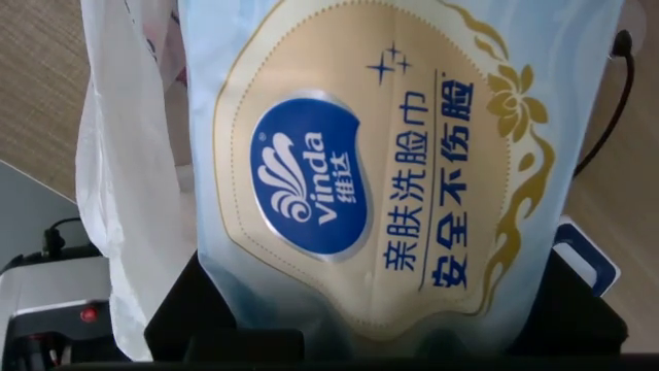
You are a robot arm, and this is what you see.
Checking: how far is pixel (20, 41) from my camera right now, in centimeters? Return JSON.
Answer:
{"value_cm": 19.2}
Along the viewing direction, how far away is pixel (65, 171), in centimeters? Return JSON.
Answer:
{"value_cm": 20.9}
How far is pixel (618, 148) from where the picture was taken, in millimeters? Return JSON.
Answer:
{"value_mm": 356}
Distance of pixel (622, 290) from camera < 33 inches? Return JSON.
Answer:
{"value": true}
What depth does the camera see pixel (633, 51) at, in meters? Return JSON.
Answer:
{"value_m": 0.338}
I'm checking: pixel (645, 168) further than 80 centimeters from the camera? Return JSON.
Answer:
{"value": false}
